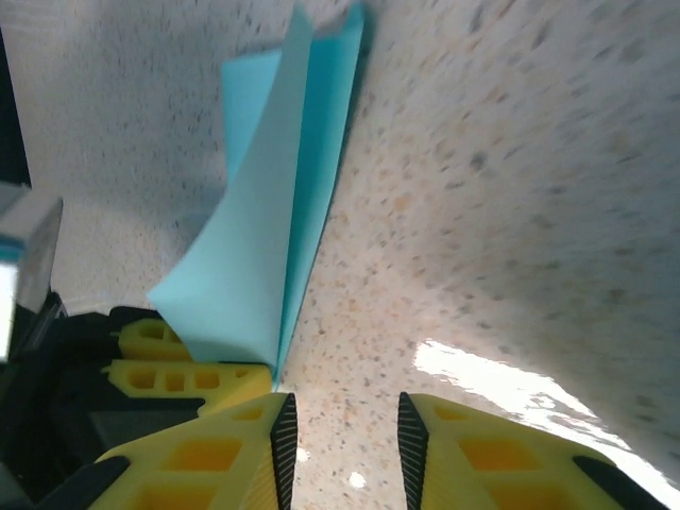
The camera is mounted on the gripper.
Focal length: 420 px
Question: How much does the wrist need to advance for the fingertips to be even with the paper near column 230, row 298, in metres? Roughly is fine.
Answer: 0.05

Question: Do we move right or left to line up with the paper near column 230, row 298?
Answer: left

